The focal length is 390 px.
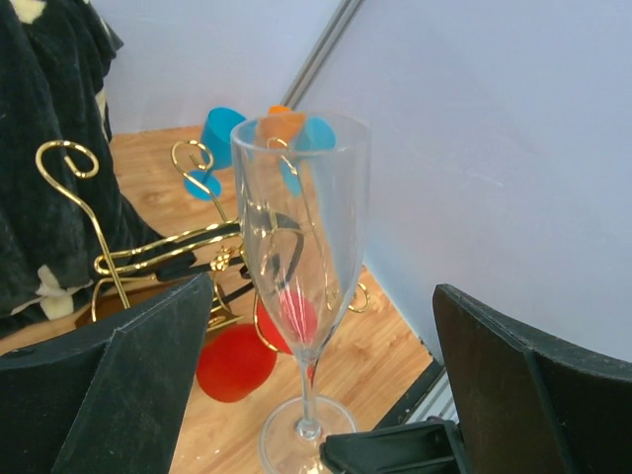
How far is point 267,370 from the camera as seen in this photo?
1.452 feet

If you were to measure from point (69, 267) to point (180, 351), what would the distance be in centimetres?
38.5

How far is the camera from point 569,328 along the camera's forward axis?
2.294ft

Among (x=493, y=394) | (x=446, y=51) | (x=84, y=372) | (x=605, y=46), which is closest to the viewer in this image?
(x=84, y=372)

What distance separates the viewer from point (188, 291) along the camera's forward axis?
126mm

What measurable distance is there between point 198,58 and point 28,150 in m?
0.429

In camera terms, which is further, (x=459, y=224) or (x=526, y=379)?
(x=459, y=224)

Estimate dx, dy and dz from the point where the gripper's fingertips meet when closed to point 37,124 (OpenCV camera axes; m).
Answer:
(-0.257, -0.123, 0.195)

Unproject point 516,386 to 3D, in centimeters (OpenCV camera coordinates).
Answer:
(4.3, 3.2, 8.4)

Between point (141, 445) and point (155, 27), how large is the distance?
0.656 metres

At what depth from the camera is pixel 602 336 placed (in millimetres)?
667

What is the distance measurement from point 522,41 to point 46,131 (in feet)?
2.214

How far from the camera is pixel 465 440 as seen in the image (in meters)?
0.114

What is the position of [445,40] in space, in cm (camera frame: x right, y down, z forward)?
(22.4, -36.1, 69.1)

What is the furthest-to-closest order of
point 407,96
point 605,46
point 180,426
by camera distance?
point 407,96
point 605,46
point 180,426

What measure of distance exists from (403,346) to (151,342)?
77.6cm

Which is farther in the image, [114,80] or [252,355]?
[114,80]

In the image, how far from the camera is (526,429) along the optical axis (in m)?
0.079

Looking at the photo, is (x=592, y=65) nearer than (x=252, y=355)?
No

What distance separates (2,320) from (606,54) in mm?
876

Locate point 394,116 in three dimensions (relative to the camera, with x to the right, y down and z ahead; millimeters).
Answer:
(150, -258, 799)

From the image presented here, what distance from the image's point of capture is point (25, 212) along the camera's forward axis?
35.0 cm

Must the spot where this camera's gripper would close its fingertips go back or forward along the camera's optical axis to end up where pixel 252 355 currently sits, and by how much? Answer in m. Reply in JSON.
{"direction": "forward", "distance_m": 0.274}

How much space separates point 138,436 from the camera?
0.094m

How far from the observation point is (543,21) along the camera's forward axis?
593 millimetres

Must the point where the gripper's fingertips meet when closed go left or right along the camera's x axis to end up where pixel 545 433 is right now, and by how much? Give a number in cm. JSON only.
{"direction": "right", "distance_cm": 4.4}

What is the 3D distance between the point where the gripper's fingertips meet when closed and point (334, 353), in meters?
0.599
